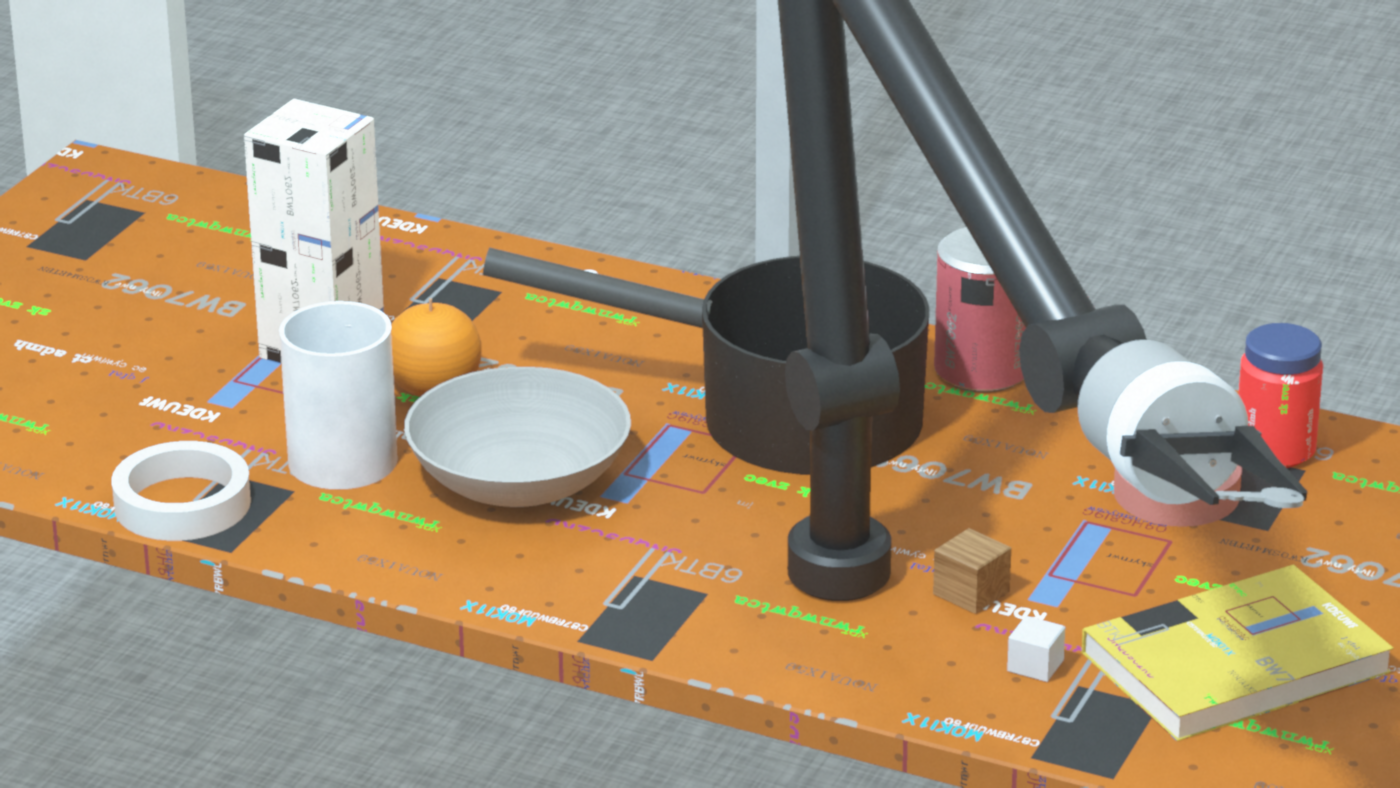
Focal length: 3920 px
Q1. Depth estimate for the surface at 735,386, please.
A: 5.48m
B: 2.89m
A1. B: 2.89m

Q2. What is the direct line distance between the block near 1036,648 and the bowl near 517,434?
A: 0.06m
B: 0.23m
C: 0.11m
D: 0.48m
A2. D: 0.48m

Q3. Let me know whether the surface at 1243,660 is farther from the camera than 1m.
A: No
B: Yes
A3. B: Yes

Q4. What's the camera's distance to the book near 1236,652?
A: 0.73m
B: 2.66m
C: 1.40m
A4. B: 2.66m

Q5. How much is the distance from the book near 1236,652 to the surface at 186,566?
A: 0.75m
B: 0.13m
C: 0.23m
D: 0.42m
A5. A: 0.75m

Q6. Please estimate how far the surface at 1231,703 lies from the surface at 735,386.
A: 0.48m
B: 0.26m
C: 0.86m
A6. A: 0.48m

